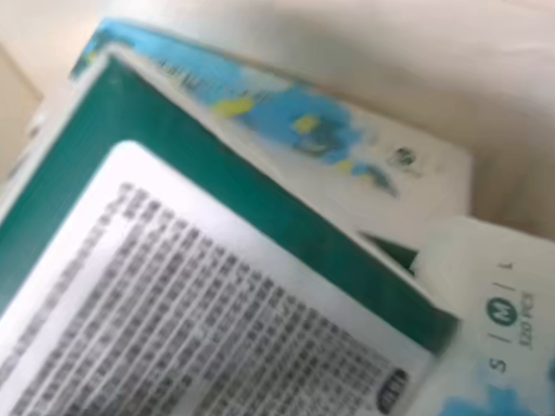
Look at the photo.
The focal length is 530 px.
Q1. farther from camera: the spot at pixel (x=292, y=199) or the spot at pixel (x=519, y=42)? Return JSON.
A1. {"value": "spot at pixel (x=519, y=42)"}

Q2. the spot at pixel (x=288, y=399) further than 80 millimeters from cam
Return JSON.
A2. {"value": true}

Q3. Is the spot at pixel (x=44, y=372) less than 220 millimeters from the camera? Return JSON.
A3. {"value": true}

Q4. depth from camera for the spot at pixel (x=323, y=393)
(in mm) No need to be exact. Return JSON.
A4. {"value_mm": 109}

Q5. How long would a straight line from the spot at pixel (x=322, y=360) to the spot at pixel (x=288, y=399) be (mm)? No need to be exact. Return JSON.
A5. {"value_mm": 10}

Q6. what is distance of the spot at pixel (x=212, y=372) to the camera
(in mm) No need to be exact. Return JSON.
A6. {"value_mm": 102}

